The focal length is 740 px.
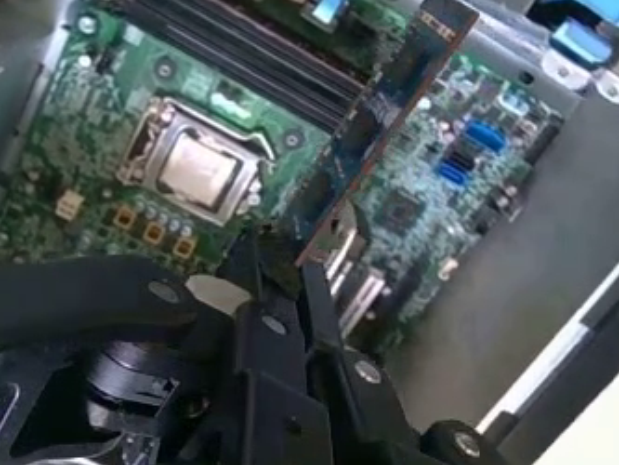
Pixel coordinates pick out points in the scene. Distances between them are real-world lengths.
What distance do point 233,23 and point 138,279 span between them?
10.93 inches

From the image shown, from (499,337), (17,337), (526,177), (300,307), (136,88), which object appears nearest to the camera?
(17,337)

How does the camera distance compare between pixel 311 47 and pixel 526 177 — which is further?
pixel 526 177

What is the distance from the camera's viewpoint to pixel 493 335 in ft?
1.182

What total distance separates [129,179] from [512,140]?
0.204 meters

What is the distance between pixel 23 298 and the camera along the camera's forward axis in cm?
9.0

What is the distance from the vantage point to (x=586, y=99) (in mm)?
392

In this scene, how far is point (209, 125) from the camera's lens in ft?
1.277

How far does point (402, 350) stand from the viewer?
44.4 cm

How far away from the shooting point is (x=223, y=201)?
0.405m

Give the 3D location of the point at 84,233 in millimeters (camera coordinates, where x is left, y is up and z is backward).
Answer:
(128, -1, -412)

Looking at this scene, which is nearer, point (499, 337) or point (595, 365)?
point (595, 365)

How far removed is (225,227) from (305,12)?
124 mm

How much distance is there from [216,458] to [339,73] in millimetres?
311

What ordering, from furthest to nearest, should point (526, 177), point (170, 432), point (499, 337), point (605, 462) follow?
point (605, 462) > point (526, 177) > point (499, 337) > point (170, 432)

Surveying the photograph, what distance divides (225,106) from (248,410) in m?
0.315

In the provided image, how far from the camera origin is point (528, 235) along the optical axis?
377mm

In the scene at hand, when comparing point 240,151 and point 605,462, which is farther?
point 605,462

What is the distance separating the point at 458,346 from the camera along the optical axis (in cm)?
38.8

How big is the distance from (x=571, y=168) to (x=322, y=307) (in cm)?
26.4

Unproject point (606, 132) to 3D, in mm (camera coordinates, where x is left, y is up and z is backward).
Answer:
(-137, 45, -357)

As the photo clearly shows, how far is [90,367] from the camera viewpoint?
0.100 meters

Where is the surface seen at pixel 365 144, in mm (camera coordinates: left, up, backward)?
(-11, 18, -154)
